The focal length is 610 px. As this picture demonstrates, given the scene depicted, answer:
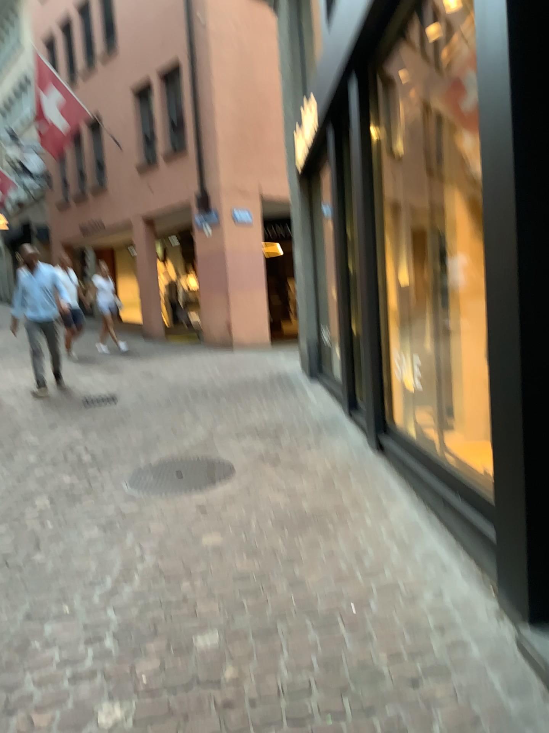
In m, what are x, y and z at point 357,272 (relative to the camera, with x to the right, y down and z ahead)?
(0.56, -0.57, 4.06)

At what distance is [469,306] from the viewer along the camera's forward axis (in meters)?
4.03

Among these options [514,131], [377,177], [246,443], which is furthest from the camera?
[246,443]

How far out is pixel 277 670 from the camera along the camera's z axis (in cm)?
194

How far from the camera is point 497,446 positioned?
204 cm

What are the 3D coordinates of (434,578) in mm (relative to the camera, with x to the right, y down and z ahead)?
(631, 858, 2383)

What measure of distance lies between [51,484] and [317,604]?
2339 mm

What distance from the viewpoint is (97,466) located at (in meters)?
4.25

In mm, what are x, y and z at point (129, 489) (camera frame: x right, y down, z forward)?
(-886, 802, 3734)

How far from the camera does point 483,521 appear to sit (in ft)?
7.72

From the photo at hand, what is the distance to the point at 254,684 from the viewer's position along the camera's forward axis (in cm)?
188

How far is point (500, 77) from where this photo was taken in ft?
6.08

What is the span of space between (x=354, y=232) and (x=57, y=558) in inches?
104

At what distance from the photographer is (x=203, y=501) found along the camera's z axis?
344 cm

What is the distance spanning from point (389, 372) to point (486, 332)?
6.81ft

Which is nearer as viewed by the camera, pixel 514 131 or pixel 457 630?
pixel 514 131

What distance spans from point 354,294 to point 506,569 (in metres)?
2.34

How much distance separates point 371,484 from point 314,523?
0.59m

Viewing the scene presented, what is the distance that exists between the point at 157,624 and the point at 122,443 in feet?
8.73

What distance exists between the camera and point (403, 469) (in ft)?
11.4

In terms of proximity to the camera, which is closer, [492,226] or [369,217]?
[492,226]

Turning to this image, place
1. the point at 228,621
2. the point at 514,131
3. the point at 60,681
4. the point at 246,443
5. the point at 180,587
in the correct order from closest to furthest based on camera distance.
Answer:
the point at 514,131
the point at 60,681
the point at 228,621
the point at 180,587
the point at 246,443

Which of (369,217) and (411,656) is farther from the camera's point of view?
(369,217)
